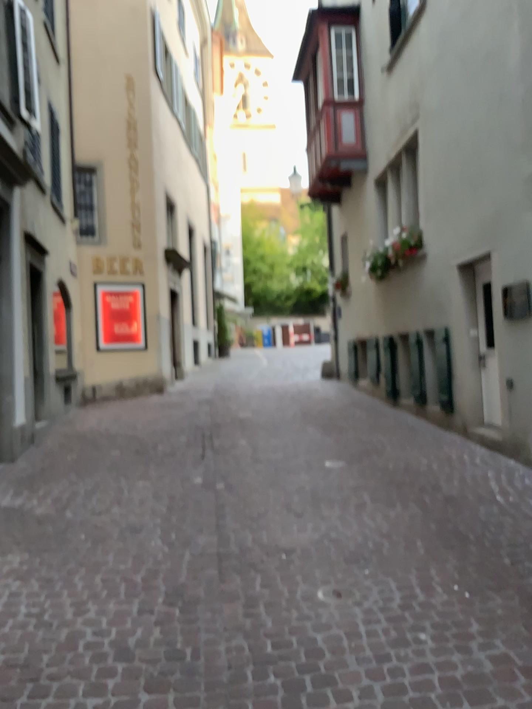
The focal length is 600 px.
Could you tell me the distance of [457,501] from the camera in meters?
4.33

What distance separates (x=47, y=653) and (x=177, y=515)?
1.82 meters

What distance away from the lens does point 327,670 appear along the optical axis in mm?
2428

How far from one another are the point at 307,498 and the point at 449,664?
2275 mm

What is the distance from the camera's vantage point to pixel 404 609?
2.86 metres

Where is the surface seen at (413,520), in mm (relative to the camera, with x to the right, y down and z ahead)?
(984, 1137, 4039)

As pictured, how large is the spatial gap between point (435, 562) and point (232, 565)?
45.6 inches

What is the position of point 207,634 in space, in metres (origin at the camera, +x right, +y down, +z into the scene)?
(-0.27, 1.29, 2.74)

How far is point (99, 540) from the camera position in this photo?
3.89 metres

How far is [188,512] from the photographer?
4430 mm

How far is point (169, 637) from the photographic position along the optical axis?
2.73m

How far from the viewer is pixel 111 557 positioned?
11.9 ft

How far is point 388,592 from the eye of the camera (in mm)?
3043

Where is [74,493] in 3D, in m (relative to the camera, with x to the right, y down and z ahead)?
(-1.55, 1.13, 4.82)

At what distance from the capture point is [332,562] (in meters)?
3.47
